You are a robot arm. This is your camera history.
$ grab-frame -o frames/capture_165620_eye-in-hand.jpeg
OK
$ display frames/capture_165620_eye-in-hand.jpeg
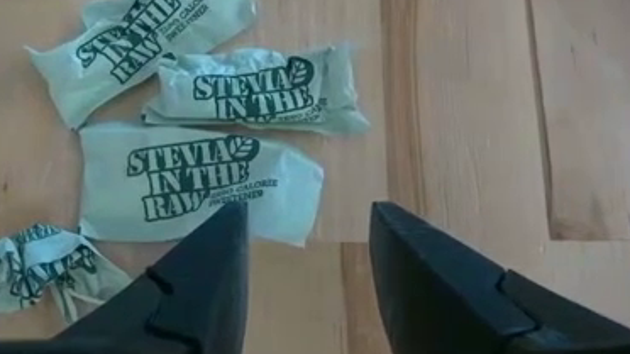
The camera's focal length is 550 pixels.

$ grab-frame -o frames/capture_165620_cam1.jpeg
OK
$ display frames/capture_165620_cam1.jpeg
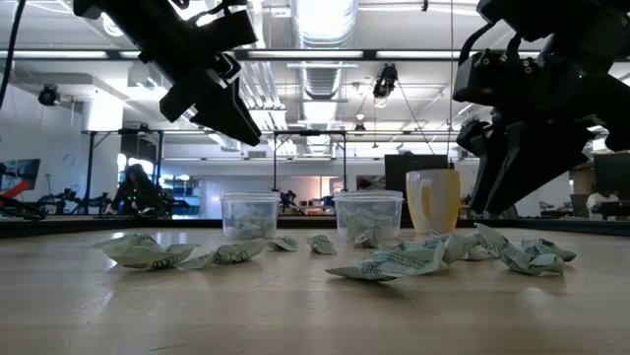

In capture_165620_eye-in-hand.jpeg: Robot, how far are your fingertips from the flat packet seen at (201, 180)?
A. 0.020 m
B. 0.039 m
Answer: B
